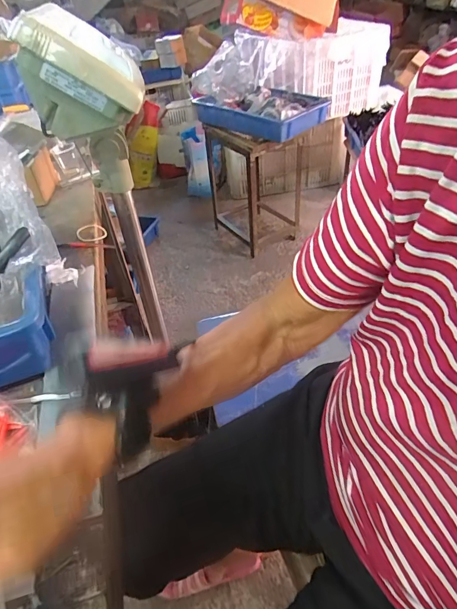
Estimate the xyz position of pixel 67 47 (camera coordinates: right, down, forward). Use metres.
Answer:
(-0.185, -0.295, 0.455)

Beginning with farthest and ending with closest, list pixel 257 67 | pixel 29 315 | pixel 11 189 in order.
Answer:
pixel 257 67 > pixel 11 189 > pixel 29 315

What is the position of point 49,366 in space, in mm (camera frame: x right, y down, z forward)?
(-181, 62, 402)

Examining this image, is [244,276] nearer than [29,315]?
No

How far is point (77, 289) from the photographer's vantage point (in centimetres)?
50.9

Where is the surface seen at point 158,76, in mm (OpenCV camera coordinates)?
(-423, -1379, 2394)

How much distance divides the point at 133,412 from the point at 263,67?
183.8 centimetres

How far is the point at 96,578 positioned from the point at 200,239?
155.7cm

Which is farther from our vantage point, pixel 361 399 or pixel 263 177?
pixel 263 177

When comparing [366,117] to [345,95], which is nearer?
[366,117]

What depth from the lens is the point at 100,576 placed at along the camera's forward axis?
0.27m

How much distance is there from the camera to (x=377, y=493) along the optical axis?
302 mm

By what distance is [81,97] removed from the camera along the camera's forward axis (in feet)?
1.63

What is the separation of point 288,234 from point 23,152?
114.4 cm

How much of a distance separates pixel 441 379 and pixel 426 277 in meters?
0.06

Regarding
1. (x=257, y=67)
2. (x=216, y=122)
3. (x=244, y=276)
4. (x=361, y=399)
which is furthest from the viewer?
(x=257, y=67)

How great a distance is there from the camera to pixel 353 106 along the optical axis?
1.70m

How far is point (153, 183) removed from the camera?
7.227ft

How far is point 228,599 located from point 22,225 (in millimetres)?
766

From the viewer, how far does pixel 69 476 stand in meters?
0.21

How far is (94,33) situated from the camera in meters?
0.59

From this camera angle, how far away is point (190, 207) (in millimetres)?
2053

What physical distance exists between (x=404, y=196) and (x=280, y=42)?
1.66 m
